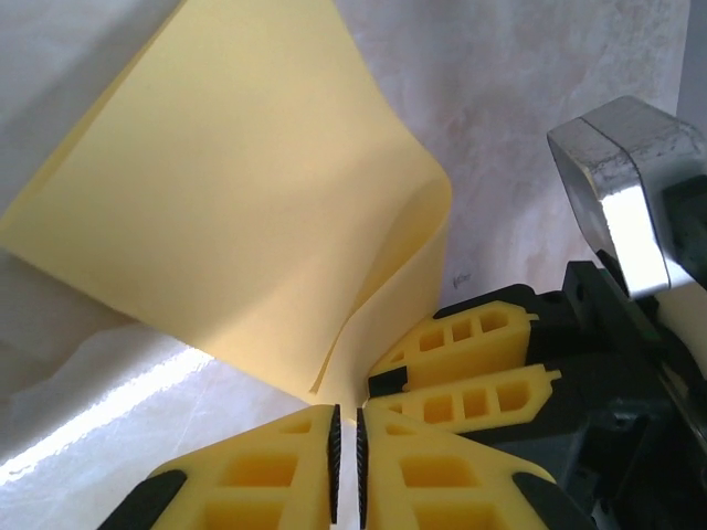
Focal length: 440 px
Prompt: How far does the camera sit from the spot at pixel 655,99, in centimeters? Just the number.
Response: 39.5

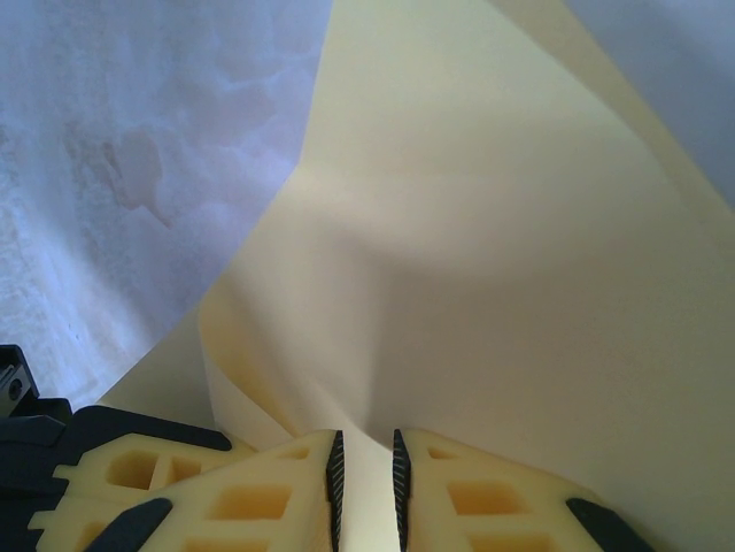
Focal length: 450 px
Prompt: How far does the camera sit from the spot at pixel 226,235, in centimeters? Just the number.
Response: 11.6

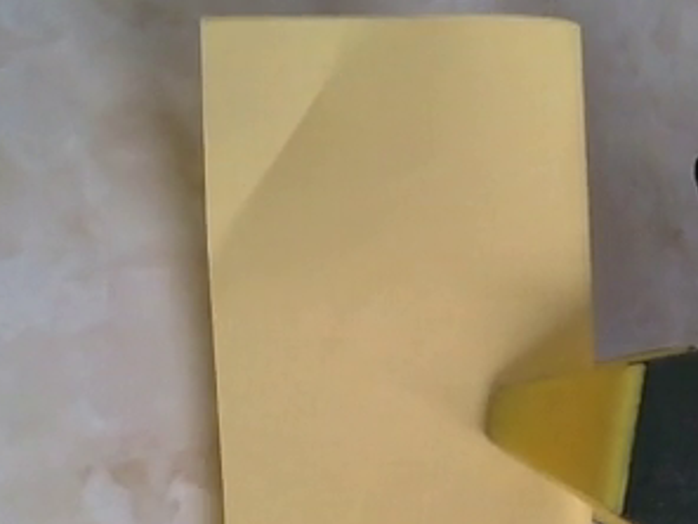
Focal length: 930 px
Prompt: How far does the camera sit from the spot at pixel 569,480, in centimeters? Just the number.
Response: 21.2

